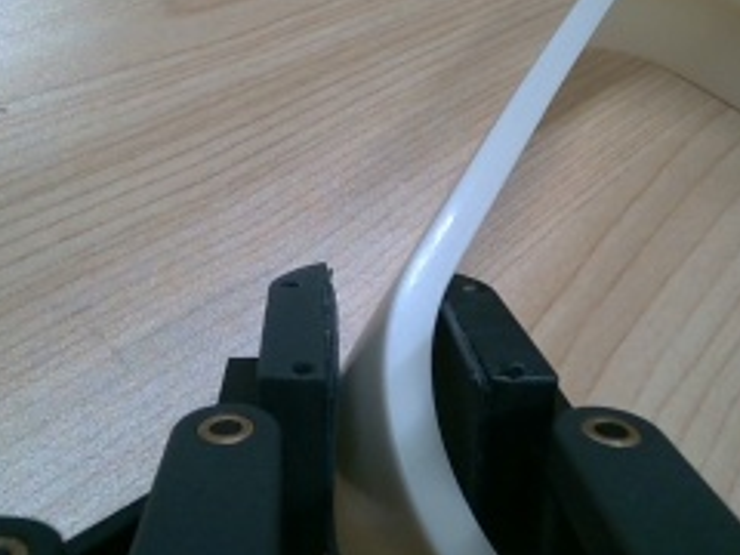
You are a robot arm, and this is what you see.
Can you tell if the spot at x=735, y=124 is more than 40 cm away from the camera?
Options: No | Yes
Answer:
No
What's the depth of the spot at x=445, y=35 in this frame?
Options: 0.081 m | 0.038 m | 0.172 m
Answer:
0.172 m
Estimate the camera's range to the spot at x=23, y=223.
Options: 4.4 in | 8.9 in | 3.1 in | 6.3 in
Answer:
4.4 in
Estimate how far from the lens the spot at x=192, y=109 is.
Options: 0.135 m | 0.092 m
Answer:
0.135 m
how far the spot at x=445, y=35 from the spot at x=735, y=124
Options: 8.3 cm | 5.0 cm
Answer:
8.3 cm
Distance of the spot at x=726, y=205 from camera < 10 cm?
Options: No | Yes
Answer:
No
